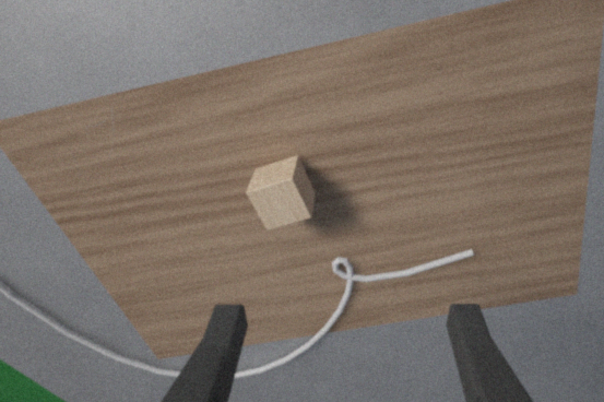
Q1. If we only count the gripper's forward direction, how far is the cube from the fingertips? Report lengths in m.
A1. 0.101 meters.

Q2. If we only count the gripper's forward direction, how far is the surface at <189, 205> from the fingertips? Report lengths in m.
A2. 0.131 meters.

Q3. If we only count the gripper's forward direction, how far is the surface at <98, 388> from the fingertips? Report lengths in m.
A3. 0.129 meters.

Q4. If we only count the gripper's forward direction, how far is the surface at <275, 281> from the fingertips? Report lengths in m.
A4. 0.130 meters.

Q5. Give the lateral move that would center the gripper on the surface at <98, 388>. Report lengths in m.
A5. Left by 0.238 meters.

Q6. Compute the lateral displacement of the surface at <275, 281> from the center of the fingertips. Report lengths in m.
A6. Left by 0.056 meters.

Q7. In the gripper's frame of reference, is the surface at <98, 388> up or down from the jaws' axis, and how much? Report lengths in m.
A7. Down by 0.255 meters.

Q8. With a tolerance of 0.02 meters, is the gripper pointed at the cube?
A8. No.

